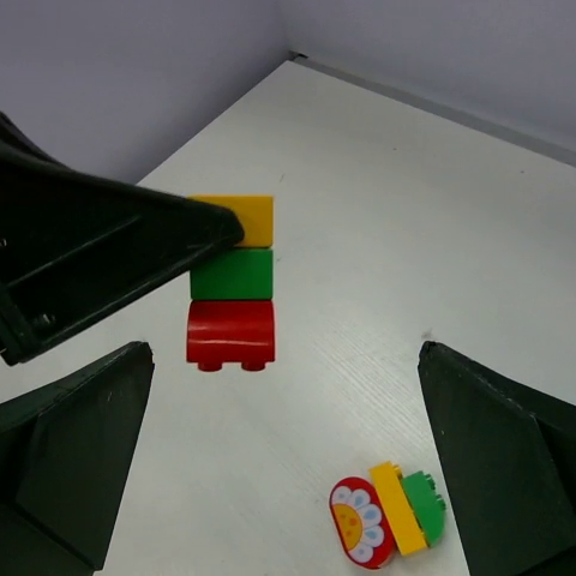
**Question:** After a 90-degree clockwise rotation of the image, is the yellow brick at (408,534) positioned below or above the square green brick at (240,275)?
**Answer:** below

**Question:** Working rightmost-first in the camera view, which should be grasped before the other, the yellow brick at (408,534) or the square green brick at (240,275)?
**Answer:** the yellow brick

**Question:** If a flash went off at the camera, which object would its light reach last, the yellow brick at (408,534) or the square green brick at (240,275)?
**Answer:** the yellow brick

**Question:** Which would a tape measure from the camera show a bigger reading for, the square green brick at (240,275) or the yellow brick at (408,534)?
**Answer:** the yellow brick

